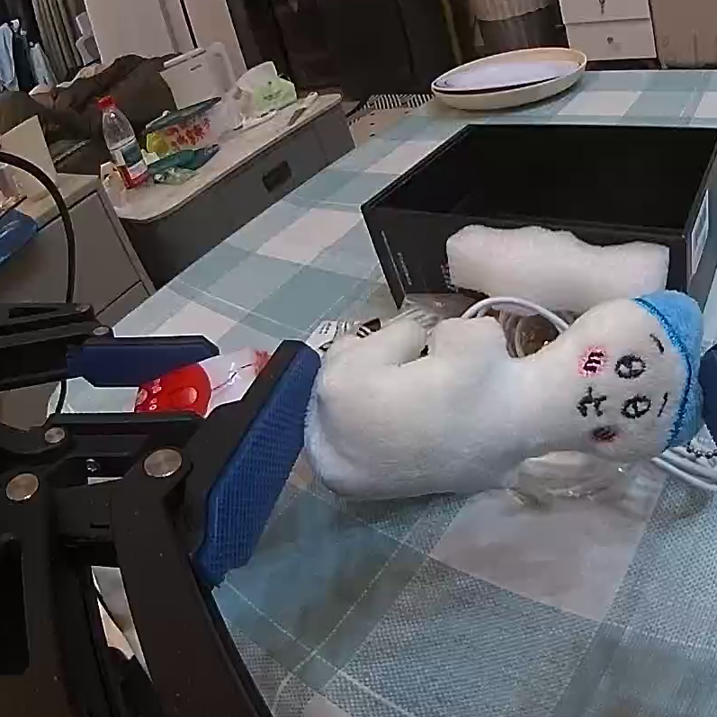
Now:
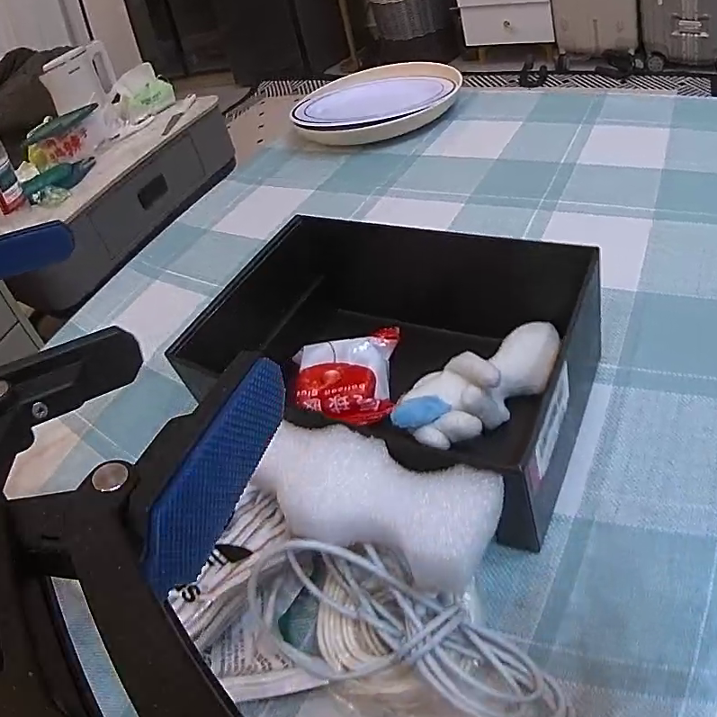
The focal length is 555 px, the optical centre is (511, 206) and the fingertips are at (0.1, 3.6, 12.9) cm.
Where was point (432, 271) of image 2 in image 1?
[581, 158]
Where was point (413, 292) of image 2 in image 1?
[566, 174]
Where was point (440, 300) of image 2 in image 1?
[590, 184]
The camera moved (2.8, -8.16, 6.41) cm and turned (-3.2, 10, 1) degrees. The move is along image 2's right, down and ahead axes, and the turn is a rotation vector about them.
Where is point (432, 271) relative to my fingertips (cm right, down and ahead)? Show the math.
Same point in image 1: (581, 158)
Lens distortion: small
Corrected for the turn = (581, 158) rotated by (3.2, -10, -1) degrees = (483, 127)
Disparity in y = 127 − 271 = -144 px
Pixels from centre = 127 − 206 = -79 px
Depth = (focal length × move down − pixels from centre × move ahead) / disparity = (555 × (-8.16) − (-79) × 6.41) / (-144) = (-4528.8 − (-506.39)) / (-144) = -4022.41 / (-144) = 27.9 cm
Right of the camera = (x − centre x) × depth / focal length = (432 − 511) × 27.9 / 555 = -4.0 cm
Down from the camera = (y − centre y) × depth / focal length = (271 − 206) × 27.9 / 555 = 3.3 cm
From the fingertips = (right, down, depth) − fingertips = (-4.0, 3.3, 27.9) − (0.1, 3.6, 12.9) = (-4.1, -0.3, 15.0) cm
Is that point where the fingertips would close? no
